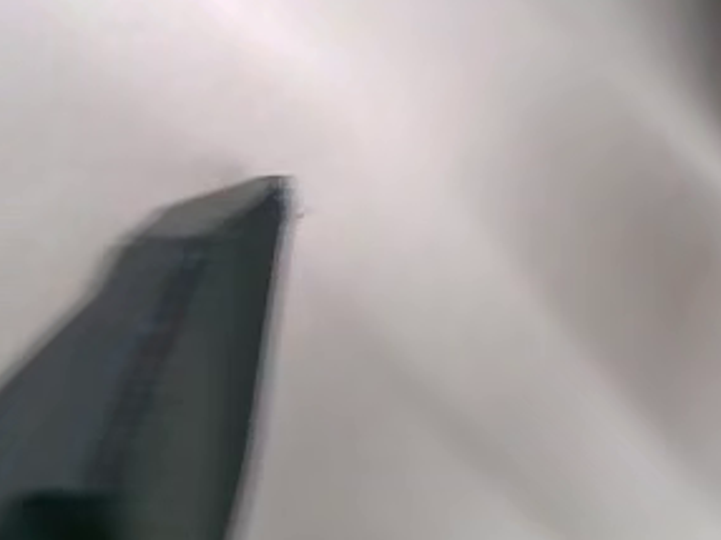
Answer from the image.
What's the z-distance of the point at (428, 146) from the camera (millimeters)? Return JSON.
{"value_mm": 116}
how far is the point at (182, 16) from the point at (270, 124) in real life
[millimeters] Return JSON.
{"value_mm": 16}
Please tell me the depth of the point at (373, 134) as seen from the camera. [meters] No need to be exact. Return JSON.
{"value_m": 0.11}
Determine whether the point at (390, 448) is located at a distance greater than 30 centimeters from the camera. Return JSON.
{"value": false}
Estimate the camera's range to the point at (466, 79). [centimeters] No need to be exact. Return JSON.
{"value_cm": 12}
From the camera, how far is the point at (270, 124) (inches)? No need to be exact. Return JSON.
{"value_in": 4}
